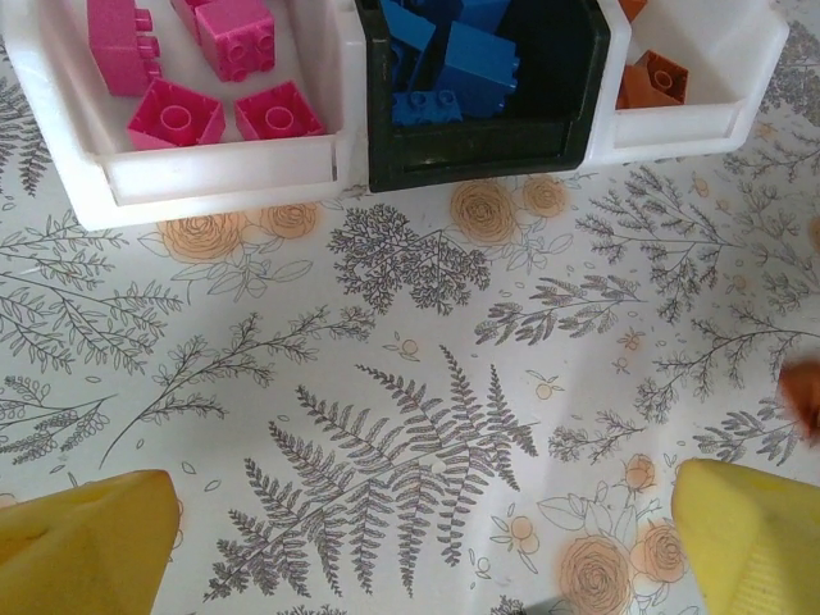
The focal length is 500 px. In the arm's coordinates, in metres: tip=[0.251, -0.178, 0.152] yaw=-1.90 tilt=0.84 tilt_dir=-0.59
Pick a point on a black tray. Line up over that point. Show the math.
Black tray: pixel (487, 144)
Where the gripper would land: (339, 492)
Offset right in the picture ≈ 0.061 m
Offset up in the picture ≈ 0.159 m
Picture right, in the arm's axes = (cos(yaw), sin(yaw)) = (cos(-1.90), sin(-1.90)) = (-0.323, -0.946)
Picture up, in the arm's axes = (-sin(yaw), cos(yaw)) = (0.946, -0.323)
Move = offset right × picture right + offset up × picture up = 0.061 × (-0.323, -0.946) + 0.159 × (0.946, -0.323) = (0.131, -0.109) m
Target = tip + move = (0.251, -0.178) + (0.131, -0.109) = (0.382, -0.287) m
Length of the move = √(0.131² + (-0.109)²) = 0.170 m
Already lined up (within 0.02 m)? 0.170 ≥ 0.02, so no
